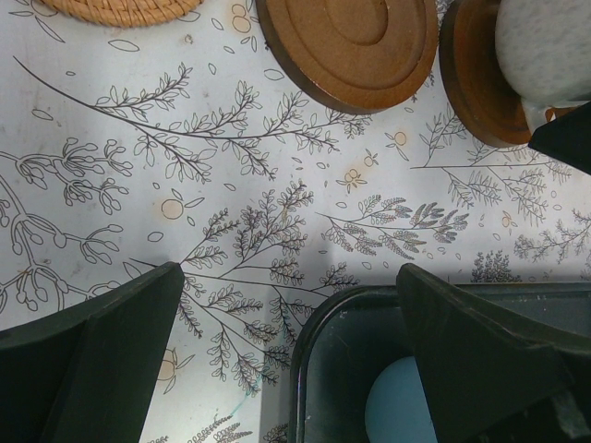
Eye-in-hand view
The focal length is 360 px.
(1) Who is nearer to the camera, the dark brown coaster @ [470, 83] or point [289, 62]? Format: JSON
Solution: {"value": "point [289, 62]"}
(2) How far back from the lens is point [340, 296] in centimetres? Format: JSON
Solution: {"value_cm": 16.4}
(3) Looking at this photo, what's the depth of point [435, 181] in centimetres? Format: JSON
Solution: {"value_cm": 22.1}
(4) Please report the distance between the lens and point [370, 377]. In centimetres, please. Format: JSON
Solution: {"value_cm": 19.8}
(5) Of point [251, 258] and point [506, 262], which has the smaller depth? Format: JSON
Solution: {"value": "point [251, 258]"}
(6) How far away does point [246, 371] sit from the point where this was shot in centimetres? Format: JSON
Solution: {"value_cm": 16.9}
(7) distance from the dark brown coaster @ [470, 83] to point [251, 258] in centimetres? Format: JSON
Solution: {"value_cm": 17.3}
